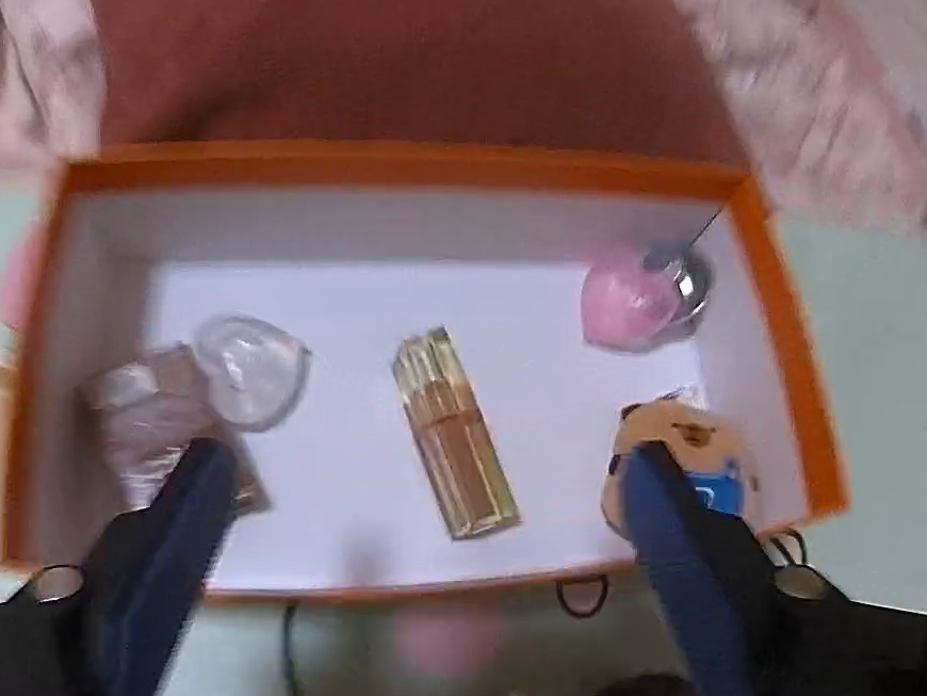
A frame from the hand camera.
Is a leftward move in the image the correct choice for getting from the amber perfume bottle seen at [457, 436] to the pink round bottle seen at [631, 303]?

no

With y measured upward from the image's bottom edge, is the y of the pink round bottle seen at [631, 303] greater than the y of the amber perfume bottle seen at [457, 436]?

yes

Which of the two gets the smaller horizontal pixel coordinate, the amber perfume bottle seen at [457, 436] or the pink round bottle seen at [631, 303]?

the amber perfume bottle

